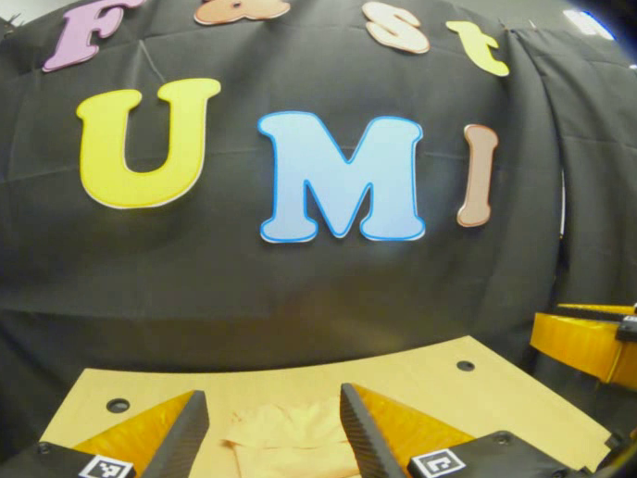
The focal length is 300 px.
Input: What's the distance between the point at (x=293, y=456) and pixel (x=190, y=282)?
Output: 19.1 inches
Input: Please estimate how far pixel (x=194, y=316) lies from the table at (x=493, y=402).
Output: 31.1 inches
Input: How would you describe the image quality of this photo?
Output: The scene is evenly lit and mostly clear, though a little soft, with wide-angle distortion.
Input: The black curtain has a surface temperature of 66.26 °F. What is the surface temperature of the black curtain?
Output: The black curtain's surface temperature is 66.26 °F.
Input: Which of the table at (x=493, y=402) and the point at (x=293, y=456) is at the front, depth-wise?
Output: The point at (x=293, y=456)
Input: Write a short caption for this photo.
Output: Colourful letters hang on a black curtain behind a pale wooden table, with gripper fingers in front.
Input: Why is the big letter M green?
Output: It's blue, not green.
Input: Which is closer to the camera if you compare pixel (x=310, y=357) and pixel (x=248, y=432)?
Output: Pixel (x=248, y=432)
